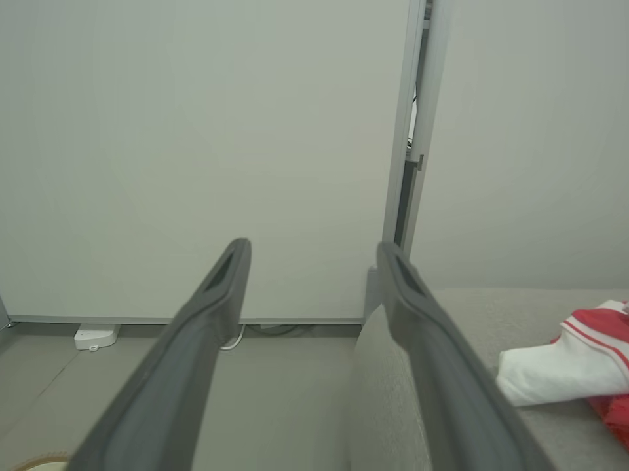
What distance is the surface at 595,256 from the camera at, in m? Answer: around 0.776 metres
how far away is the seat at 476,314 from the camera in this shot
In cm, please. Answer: around 40.6 centimetres
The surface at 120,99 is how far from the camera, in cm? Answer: around 61.5 centimetres
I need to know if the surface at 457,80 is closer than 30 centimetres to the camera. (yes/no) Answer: no
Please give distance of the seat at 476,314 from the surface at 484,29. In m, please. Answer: around 0.527 metres
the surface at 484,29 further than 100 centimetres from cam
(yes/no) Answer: no
